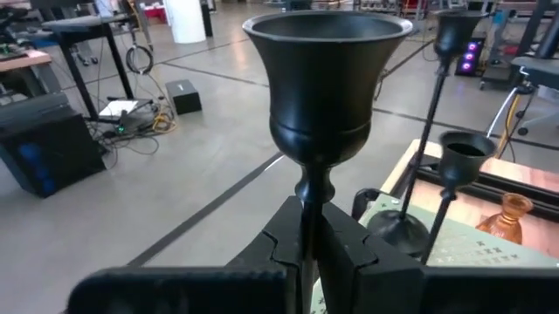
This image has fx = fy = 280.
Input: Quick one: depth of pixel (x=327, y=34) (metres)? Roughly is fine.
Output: 0.09 metres.
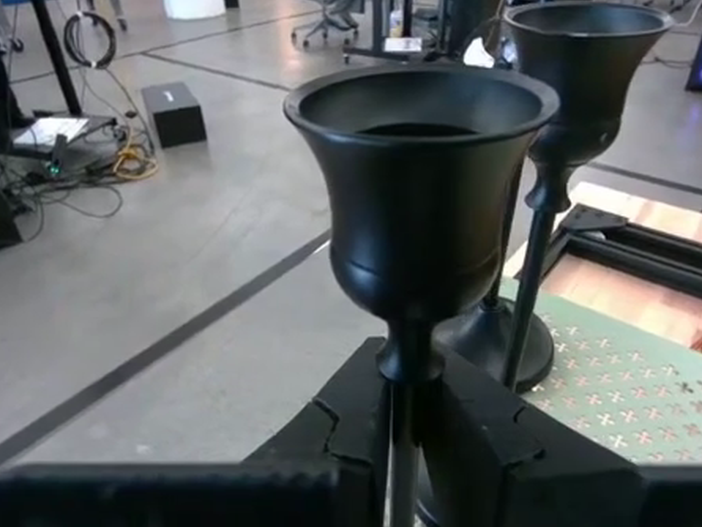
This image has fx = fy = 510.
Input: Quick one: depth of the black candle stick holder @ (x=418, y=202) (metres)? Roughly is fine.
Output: 0.07 metres.
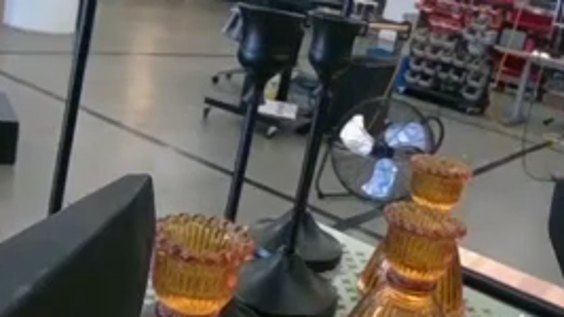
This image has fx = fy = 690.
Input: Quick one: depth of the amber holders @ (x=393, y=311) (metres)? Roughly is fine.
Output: 0.32 metres.
